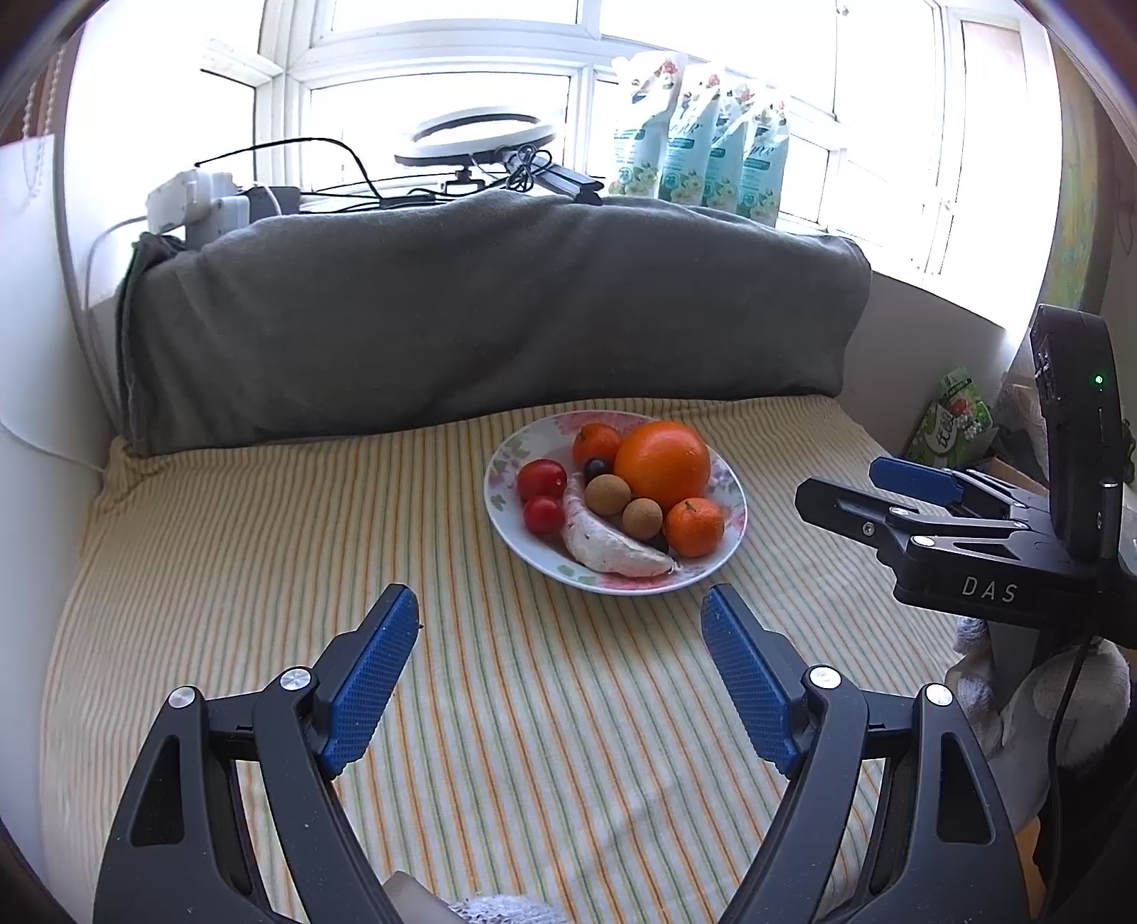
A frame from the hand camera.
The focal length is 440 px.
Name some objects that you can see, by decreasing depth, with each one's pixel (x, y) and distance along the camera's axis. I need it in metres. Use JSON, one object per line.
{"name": "teal plastic pouch", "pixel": [723, 171], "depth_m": 0.450}
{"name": "white ring light", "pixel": [416, 149], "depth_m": 0.437}
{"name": "teal plastic pouch", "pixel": [766, 151], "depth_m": 0.432}
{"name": "teal plastic pouch", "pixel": [692, 126], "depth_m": 0.405}
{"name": "white floral plate", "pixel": [552, 437], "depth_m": 0.338}
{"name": "red tomato", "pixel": [545, 477], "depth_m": 0.279}
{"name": "gray cloth", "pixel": [295, 327], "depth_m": 0.277}
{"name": "large orange fruit", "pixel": [666, 463], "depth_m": 0.269}
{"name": "red tomato", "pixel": [543, 514], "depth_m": 0.261}
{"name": "brown round fruit", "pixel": [607, 495], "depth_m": 0.261}
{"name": "brown round fruit", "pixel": [642, 518], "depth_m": 0.250}
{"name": "brown round fruit", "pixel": [694, 527], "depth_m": 0.244}
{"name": "white curved food piece", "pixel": [598, 546], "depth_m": 0.242}

